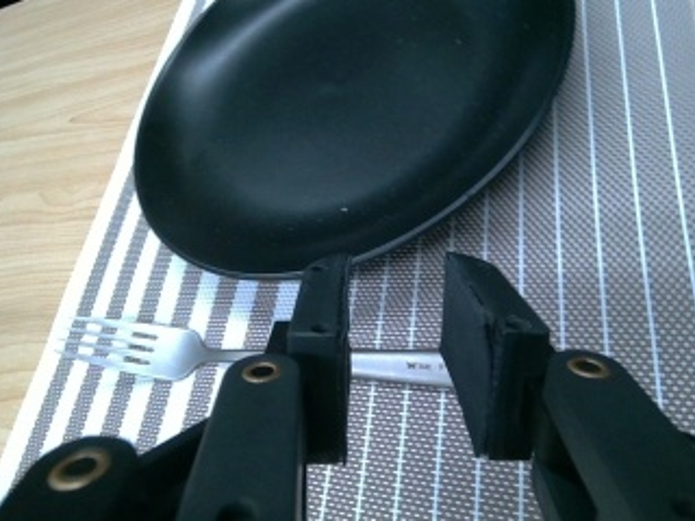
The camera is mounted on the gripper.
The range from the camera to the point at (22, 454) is 22.6 centimetres.
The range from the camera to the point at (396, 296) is 18.2 centimetres.
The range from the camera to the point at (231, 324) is 20.7 centimetres.
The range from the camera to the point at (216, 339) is 20.8 centimetres.
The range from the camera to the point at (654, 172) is 16.2 centimetres.
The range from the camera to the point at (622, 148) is 17.0 centimetres.
